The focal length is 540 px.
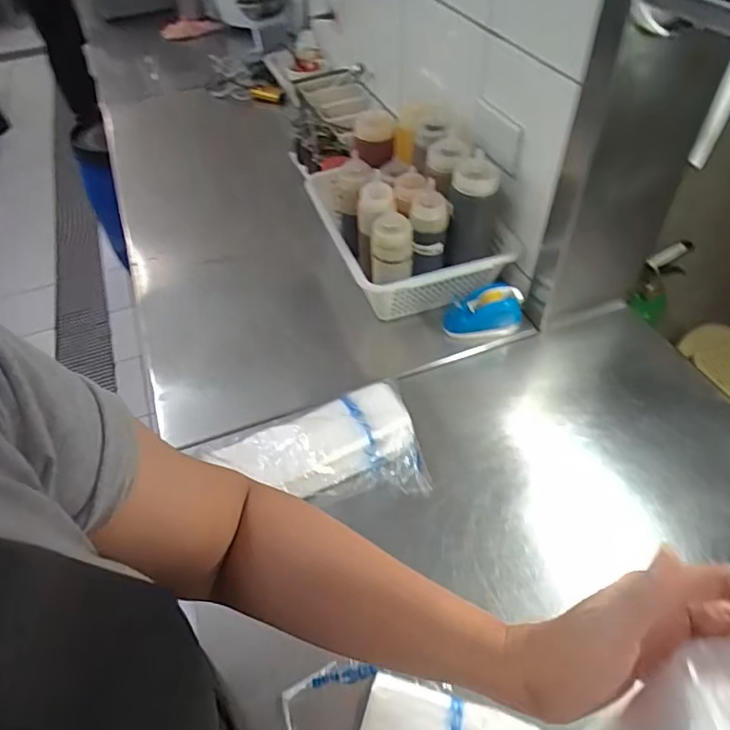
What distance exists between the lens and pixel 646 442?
71.2 centimetres

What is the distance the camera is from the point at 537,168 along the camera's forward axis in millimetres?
803

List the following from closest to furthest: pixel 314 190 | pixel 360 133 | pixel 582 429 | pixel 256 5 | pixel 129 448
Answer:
1. pixel 129 448
2. pixel 582 429
3. pixel 360 133
4. pixel 314 190
5. pixel 256 5

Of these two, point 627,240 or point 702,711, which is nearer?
point 702,711

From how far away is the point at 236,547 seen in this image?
0.392 metres

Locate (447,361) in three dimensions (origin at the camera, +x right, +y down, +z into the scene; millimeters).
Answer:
(127, -5, 829)

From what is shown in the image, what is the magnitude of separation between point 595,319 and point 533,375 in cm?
16.8

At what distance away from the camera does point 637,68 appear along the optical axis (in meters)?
0.570

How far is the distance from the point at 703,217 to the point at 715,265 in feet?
0.700

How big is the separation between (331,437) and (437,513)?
161mm

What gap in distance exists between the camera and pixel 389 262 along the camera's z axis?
0.805 metres

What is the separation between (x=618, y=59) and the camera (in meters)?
0.559

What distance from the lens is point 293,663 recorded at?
1.778ft

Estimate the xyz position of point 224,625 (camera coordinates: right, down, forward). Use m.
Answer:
(-0.143, 0.266, 0.551)

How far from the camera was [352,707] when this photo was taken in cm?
52.1

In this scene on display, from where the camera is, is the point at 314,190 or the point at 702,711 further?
the point at 314,190

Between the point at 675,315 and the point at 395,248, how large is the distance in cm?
93.5

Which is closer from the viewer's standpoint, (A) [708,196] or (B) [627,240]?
(B) [627,240]

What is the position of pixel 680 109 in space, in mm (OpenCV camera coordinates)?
(365, -296, 625)

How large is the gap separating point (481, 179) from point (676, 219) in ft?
2.109

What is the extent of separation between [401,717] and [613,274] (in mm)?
668

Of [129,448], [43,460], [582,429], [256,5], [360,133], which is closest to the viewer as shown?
[43,460]

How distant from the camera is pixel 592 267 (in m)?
0.822
